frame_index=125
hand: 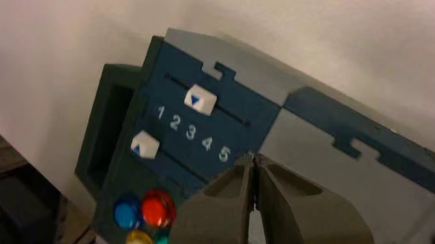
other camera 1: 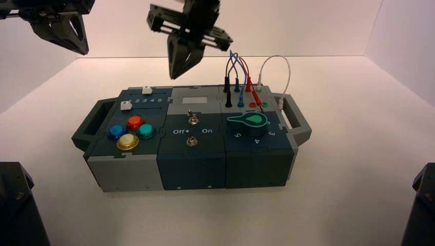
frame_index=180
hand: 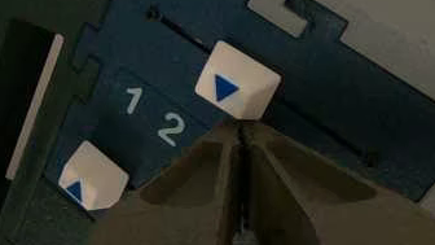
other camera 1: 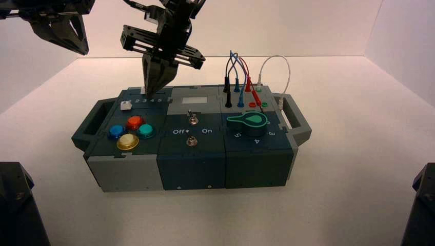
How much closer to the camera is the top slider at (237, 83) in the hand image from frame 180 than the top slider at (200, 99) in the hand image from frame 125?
4.8 cm
